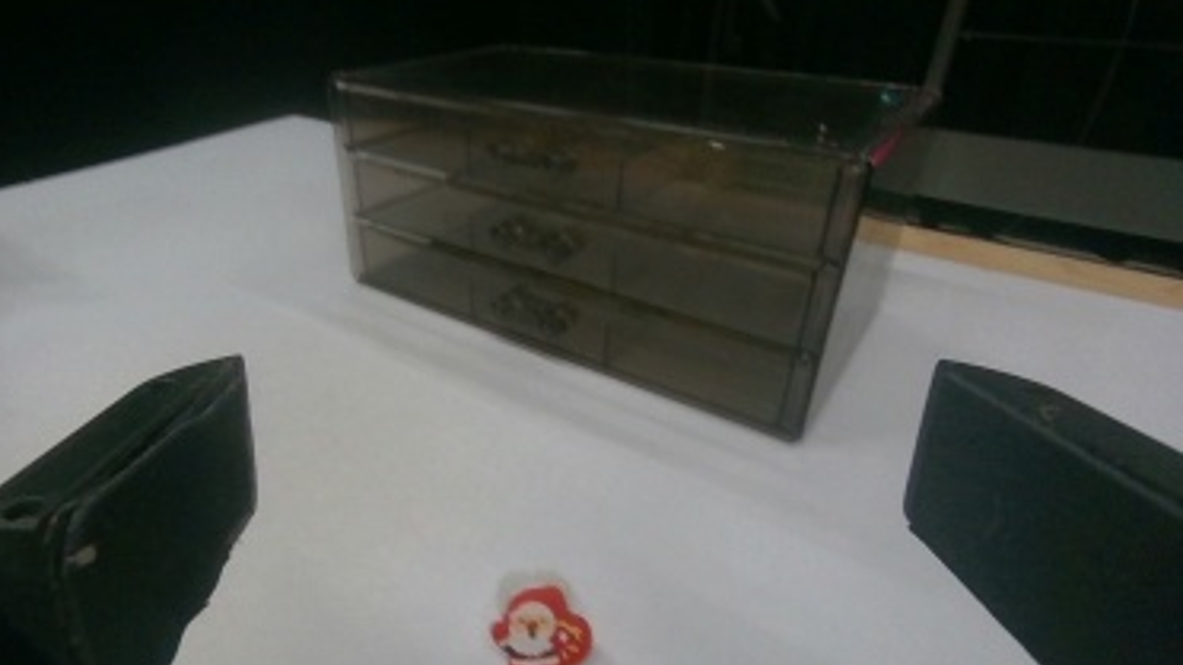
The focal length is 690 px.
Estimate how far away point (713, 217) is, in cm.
23.3
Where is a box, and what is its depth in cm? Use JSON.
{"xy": [605, 202], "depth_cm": 25.6}
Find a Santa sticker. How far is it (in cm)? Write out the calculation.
Location: (539, 631)
Edges: (501, 645), (586, 621)
Apparent size = √((586 - 501)² + (645 - 621)²) = 88 px
Physical size ≈ 2.2 cm
Depth = focal length · physical size / apparent size = 690 · 2.2 / 88 = 17.3 cm
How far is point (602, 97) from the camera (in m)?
0.278
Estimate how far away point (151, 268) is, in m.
0.388
